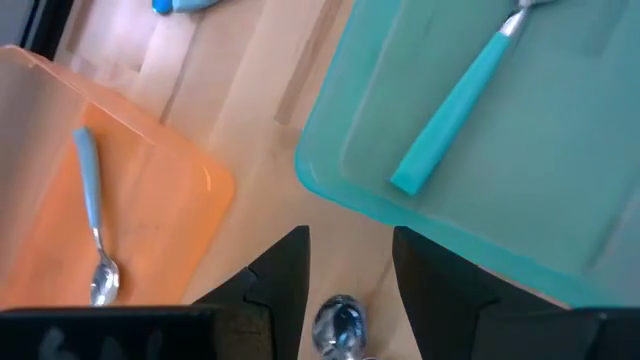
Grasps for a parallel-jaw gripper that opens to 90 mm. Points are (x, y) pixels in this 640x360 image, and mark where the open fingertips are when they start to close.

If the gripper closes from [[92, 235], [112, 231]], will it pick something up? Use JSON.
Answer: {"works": true}

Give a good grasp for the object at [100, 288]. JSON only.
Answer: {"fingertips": [[74, 209], [125, 200]]}

